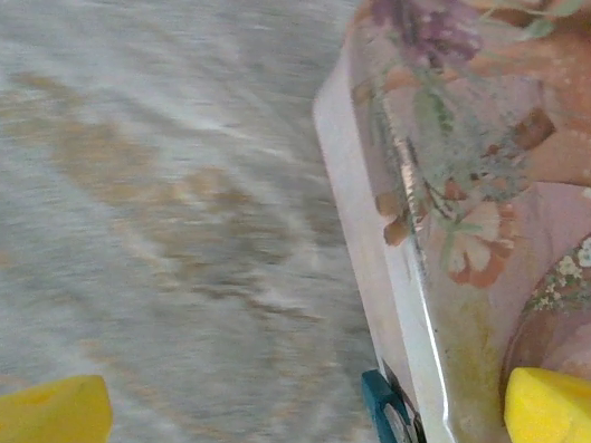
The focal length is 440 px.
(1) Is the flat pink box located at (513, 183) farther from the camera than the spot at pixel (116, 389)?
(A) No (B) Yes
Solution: A
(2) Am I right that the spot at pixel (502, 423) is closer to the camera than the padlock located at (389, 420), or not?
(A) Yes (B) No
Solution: A
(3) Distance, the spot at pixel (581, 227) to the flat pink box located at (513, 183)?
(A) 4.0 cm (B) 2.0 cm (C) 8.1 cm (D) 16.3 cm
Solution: B
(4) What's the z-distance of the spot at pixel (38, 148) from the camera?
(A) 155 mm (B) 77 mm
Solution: A
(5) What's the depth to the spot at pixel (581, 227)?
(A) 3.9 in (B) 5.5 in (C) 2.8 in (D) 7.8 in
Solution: A
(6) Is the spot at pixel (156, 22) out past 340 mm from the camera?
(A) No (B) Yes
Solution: A
